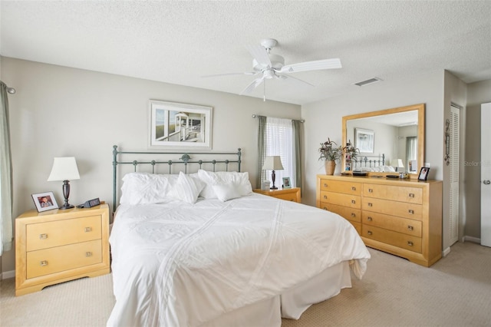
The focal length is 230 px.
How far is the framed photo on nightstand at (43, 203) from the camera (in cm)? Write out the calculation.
Opposite edges: (34, 203), (55, 199)
Real size ≈ 25.3 cm
Apparent size = √((55 − 34)² + (203 − 199)²) = 21 px
Depth = focal length × real size / apparent size = 230 × 25.3 / 21 = 277.1 cm
